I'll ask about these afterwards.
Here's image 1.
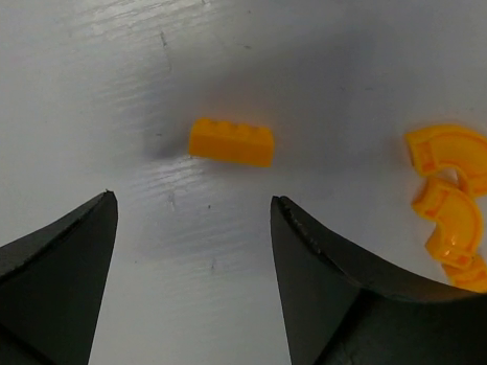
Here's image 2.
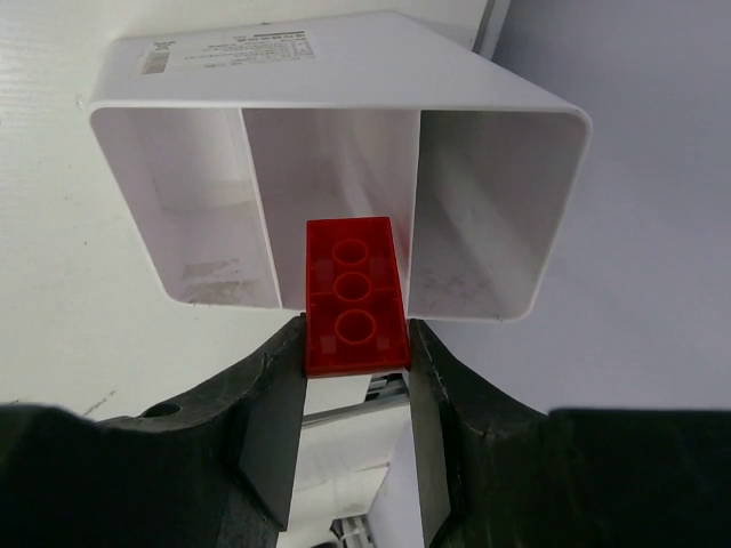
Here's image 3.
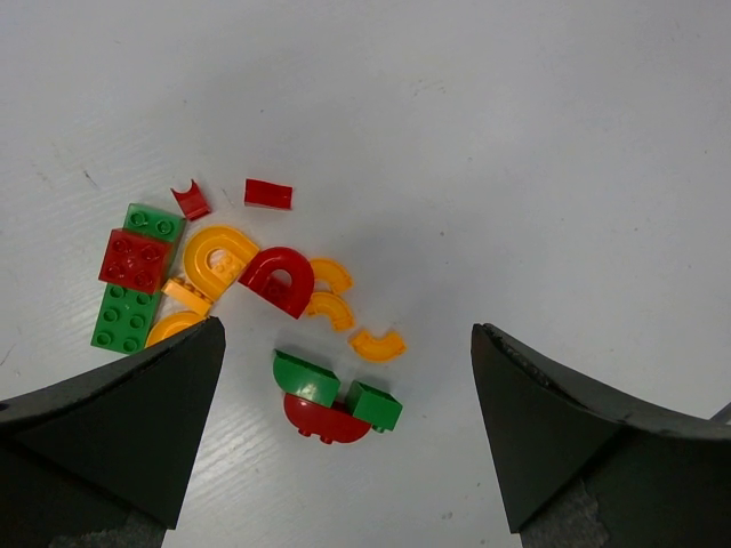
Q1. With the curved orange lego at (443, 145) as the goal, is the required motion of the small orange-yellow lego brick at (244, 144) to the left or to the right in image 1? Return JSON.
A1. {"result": "right"}

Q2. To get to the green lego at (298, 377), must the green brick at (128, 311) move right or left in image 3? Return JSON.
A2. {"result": "right"}

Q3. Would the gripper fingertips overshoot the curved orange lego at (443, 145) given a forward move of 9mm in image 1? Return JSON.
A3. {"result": false}

